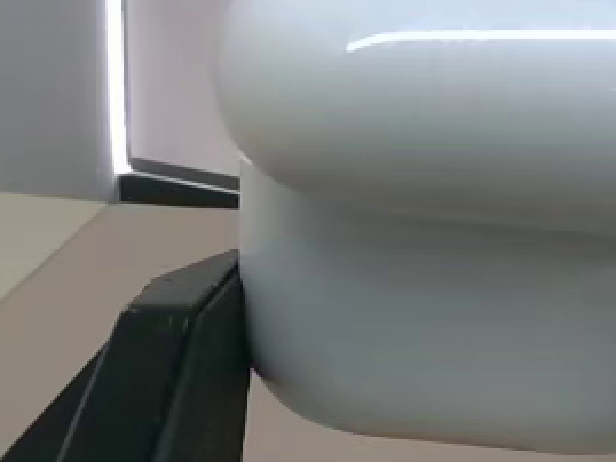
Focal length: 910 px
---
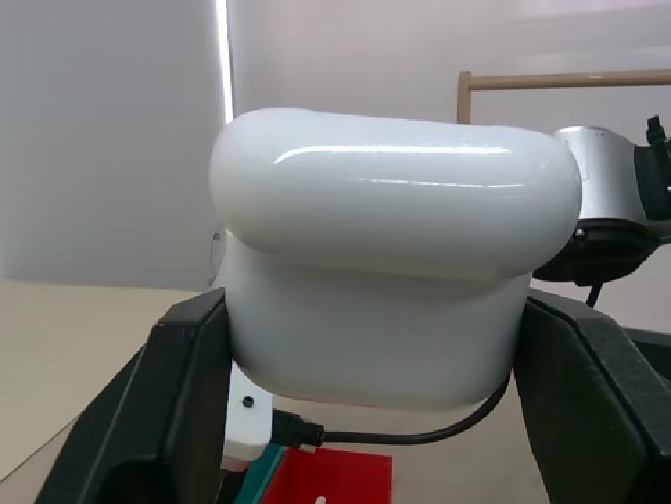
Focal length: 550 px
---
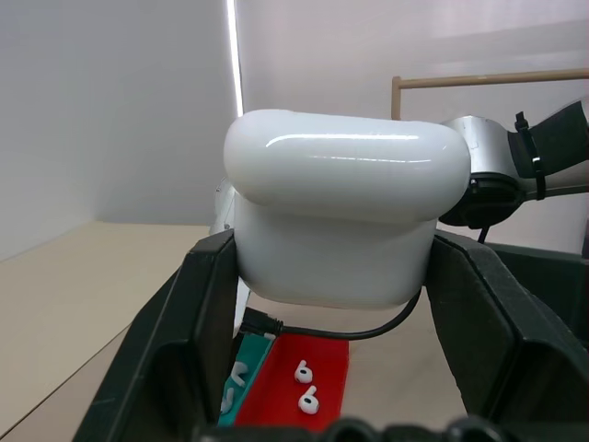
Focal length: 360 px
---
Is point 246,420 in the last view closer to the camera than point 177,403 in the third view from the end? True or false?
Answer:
False
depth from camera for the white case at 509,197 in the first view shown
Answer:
About 76 mm
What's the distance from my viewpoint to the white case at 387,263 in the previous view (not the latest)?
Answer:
About 77 mm
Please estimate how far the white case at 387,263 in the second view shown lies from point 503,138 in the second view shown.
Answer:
About 24 mm
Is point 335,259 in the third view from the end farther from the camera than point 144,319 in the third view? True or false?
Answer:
True
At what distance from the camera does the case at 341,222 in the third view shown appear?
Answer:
About 84 mm
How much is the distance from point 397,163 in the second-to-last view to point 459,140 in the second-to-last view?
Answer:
About 10 mm
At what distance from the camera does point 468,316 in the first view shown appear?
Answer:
About 89 mm
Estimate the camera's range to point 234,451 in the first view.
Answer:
About 93 mm
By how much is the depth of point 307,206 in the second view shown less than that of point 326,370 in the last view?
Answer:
272 mm
